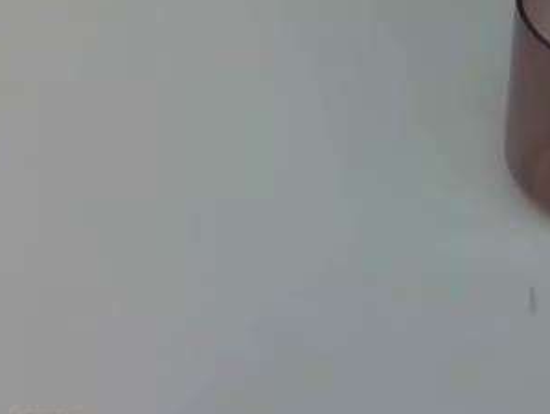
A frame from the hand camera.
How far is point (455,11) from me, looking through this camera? Around 50 cm.
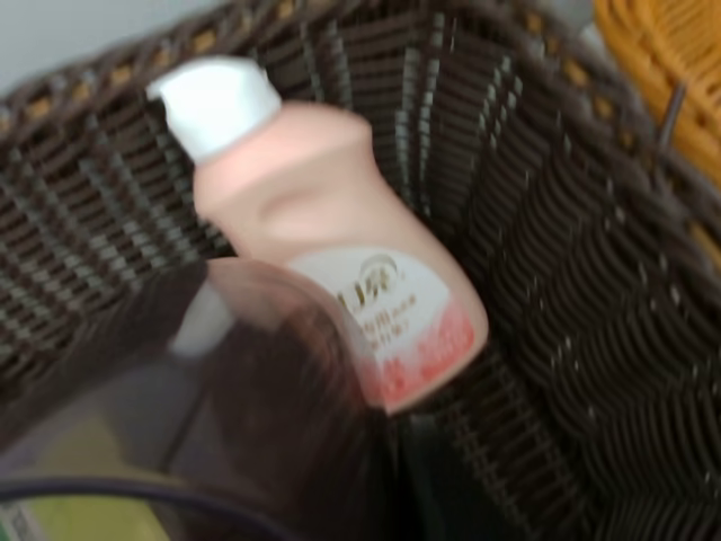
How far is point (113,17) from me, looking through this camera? Around 27 cm.
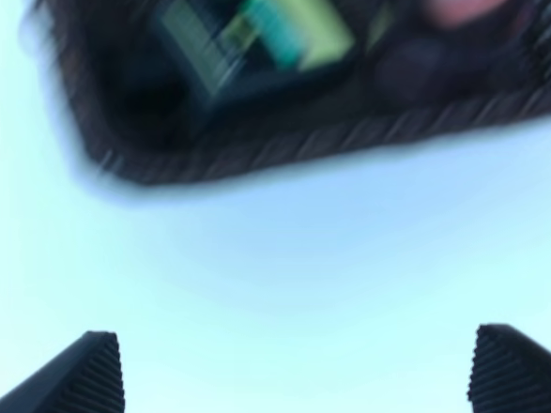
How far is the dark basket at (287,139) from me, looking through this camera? Around 32 cm.
